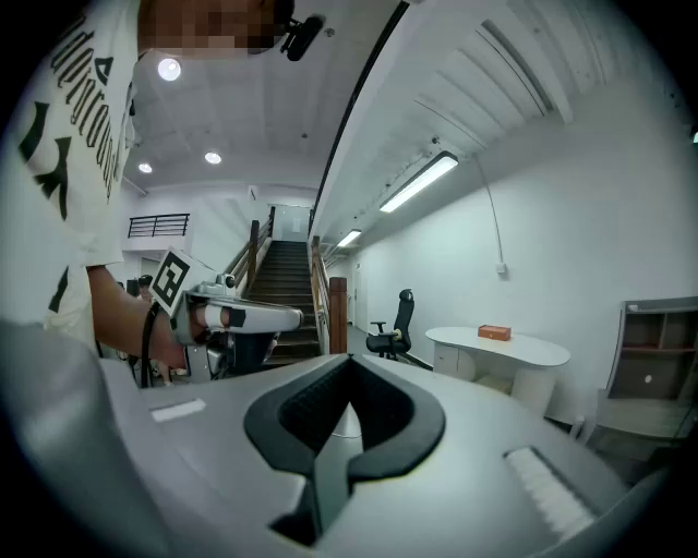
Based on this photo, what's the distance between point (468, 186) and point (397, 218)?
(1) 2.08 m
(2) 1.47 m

2

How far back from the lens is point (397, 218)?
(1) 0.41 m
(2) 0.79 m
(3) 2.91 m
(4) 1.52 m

3

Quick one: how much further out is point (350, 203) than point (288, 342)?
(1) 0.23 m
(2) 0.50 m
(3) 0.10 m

2

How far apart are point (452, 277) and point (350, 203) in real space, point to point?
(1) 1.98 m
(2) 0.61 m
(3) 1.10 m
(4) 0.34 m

1

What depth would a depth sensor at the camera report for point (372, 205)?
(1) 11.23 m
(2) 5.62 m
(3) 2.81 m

3

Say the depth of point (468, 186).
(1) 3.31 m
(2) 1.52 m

2

